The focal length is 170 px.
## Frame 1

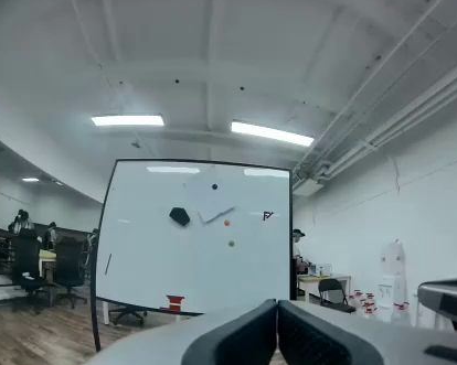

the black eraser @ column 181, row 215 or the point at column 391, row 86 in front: the black eraser @ column 181, row 215
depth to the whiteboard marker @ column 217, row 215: 97 centimeters
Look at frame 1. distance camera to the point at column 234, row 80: 277 centimeters
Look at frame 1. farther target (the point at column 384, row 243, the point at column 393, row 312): the point at column 384, row 243
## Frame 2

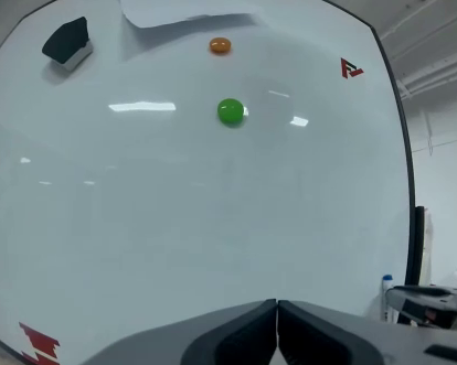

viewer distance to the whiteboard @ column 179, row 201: 18 centimeters
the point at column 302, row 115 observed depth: 21 centimeters
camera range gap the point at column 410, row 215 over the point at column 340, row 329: 14 centimeters
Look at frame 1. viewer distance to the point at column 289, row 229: 91 centimeters
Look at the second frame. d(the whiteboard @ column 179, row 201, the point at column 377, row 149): 31 centimeters
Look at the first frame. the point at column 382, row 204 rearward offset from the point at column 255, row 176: 91 centimeters
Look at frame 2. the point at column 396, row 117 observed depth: 23 centimeters
